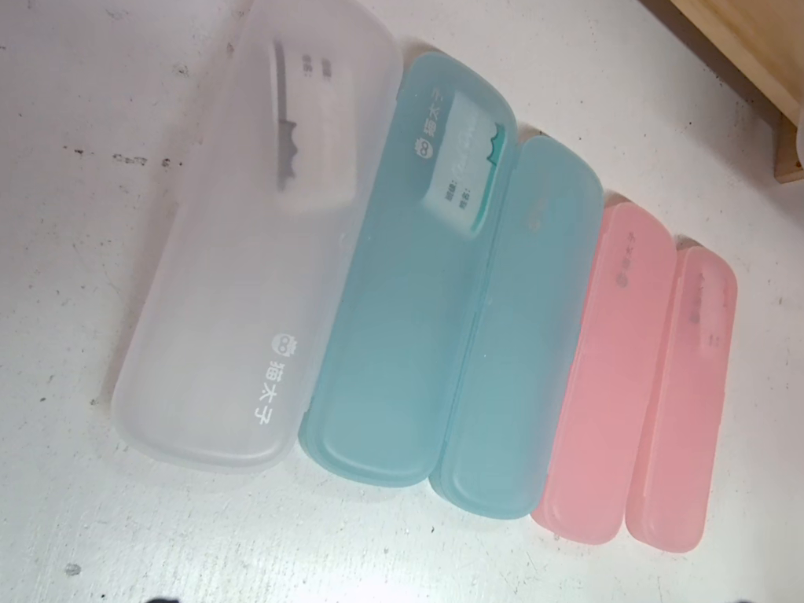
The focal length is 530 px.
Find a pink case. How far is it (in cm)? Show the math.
Position in the image: (605, 403)
Endpoints: (572, 539), (649, 214)
Size in pixels = sqrt((649 - 572)**2 + (539 - 214)**2) = 334 px
Real size ~ 22.3 cm
Depth = focal length * real size / size in pixels = 530 * 22.3 / 334 = 35.4 cm
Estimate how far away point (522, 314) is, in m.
0.319
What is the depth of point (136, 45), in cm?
22.3
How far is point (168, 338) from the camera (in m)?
0.216
